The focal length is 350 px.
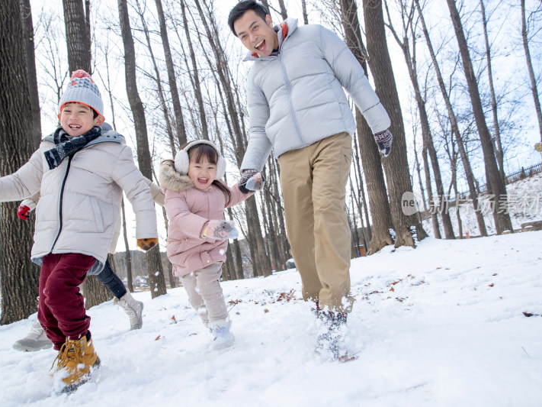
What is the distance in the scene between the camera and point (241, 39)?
253 cm

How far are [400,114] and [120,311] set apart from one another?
632 centimetres

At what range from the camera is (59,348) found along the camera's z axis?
211cm

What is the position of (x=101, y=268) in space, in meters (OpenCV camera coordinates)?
(-1.12, 0.43, 2.29)

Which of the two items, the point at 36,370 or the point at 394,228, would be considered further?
the point at 394,228

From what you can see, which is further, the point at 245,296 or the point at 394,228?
the point at 394,228

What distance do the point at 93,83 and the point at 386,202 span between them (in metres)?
6.32

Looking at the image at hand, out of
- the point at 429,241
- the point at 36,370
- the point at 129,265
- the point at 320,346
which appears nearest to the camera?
the point at 320,346

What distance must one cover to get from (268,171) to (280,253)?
20.3 ft

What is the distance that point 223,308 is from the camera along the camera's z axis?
248 centimetres

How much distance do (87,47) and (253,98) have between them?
4.44m

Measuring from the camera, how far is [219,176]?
2.74m

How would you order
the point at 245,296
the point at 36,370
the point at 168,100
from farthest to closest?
the point at 168,100
the point at 245,296
the point at 36,370

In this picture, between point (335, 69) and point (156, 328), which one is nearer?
point (335, 69)

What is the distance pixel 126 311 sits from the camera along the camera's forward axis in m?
3.17

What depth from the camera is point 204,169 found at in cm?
261

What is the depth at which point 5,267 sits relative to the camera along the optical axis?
4.54 m

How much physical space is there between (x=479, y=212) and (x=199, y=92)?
13847 mm

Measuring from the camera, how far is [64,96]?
7.72ft

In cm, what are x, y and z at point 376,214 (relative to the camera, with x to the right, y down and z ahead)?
(224, 24, 747)

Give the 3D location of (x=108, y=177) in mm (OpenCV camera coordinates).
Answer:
(-1074, -171, 2291)

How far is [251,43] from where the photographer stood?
8.07ft

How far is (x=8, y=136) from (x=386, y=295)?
203 inches
